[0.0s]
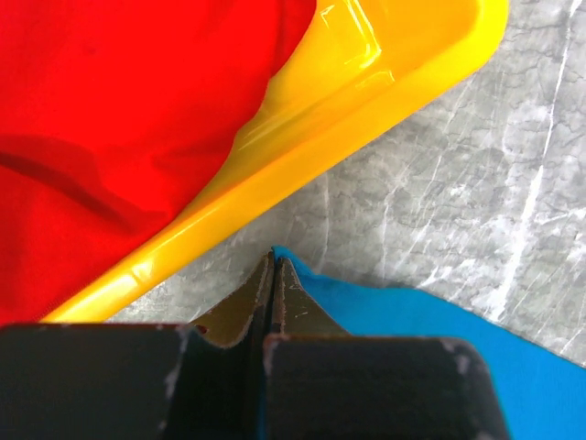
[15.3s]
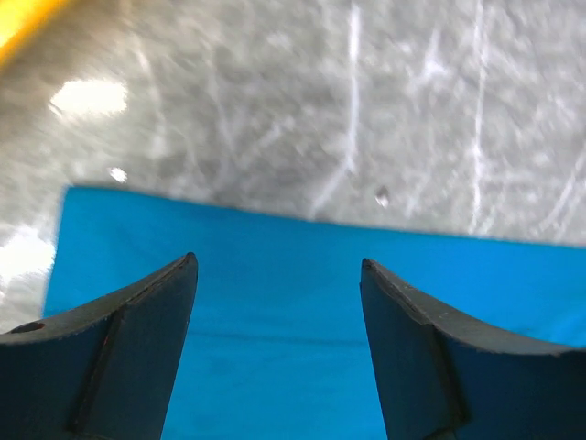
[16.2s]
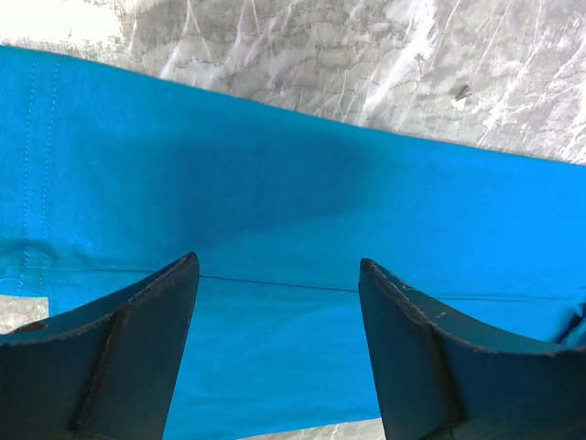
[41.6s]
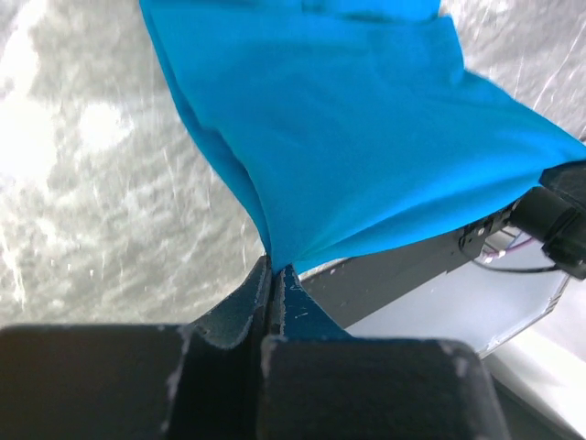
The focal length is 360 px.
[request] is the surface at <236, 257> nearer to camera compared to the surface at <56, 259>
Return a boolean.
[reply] False
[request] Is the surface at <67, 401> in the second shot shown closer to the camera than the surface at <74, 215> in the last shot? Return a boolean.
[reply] True
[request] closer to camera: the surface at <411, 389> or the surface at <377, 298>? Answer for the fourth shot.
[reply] The surface at <411, 389>
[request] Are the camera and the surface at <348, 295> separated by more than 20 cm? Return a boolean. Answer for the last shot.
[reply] True
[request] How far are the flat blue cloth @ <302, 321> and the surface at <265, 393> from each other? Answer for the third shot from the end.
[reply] Approx. 6.6 cm
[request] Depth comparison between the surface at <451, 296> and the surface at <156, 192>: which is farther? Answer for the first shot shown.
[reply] The surface at <451, 296>
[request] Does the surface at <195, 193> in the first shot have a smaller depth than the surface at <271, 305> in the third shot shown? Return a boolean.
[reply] True
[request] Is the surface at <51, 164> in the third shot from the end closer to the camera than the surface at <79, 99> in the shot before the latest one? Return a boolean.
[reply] False
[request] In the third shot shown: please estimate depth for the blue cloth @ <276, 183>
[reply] Approx. 17.4 cm
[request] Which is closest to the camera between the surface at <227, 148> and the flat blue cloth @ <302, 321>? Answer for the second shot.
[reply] The surface at <227, 148>
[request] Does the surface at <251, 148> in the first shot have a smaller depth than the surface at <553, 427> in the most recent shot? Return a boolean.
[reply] True
